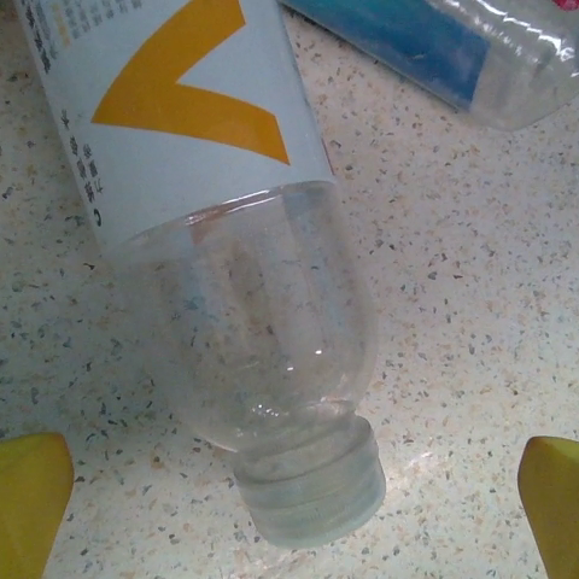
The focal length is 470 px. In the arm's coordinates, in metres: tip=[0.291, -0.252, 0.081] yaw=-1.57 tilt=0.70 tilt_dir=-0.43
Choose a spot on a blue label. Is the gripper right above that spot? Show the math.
Blue label: pixel (409, 35)
Going straight down, the gripper lands at: (262, 442)
Error right in the image ≈ 0.057 m
Error up in the image ≈ 0.136 m
Image right, in the arm's axes = (cos(yaw), sin(yaw)) = (cos(-1.57), sin(-1.57)) = (0.001, -1.000)
Image up, in the arm's axes = (-sin(yaw), cos(yaw)) = (1.000, 0.001)
Move = error right × image right + error up × image up = 0.057 × (0.001, -1.000) + 0.136 × (1.000, 0.001) = (0.136, -0.057) m
Target = tip + move = (0.291, -0.252) + (0.136, -0.057) = (0.427, -0.309) m
Length of the move = √(0.136² + (-0.057)²) = 0.147 m
Lined up (within 0.02 m)? 0.147 ≥ 0.02, so no
